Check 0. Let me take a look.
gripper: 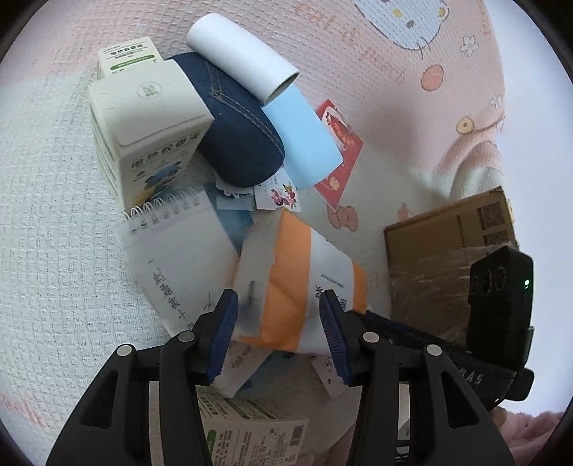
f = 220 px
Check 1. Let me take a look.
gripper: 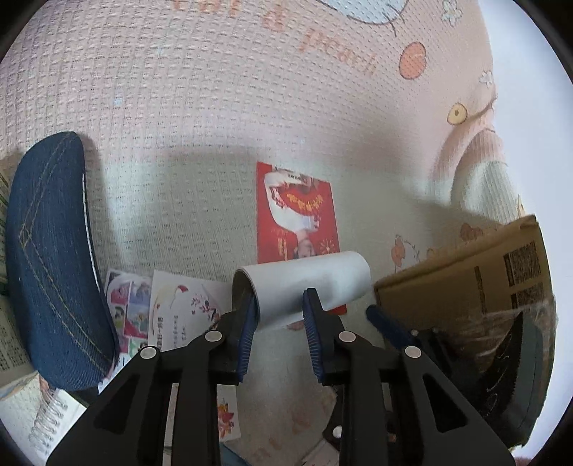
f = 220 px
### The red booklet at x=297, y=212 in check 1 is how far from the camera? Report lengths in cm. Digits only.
19.9

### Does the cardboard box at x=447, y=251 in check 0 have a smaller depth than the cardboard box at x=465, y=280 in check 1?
No.

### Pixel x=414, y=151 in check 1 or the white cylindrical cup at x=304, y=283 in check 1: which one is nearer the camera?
white cylindrical cup at x=304, y=283 in check 1

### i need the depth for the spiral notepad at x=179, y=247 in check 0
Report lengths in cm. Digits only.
12.9

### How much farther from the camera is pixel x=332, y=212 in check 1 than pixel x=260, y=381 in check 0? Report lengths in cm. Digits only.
7.7

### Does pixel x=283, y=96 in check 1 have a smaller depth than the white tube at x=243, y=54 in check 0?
No.

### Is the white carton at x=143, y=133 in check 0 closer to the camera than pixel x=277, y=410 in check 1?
Yes.

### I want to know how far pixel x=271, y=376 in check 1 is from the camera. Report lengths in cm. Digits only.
14.0

